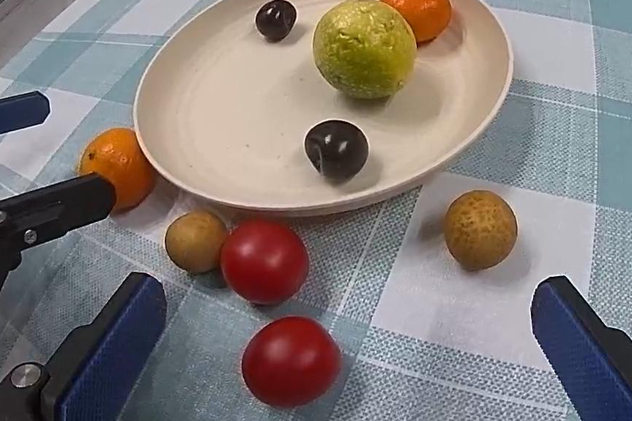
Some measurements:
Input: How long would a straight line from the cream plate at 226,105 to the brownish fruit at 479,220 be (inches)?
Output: about 6.0 in
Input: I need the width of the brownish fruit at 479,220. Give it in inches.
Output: about 1.0 in
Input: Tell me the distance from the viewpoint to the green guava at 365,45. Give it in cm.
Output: about 19.1 cm
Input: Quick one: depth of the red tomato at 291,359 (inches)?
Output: about 4.9 in
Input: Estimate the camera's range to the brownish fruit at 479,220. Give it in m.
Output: about 0.145 m
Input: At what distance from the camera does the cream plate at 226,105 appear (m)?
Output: about 0.238 m
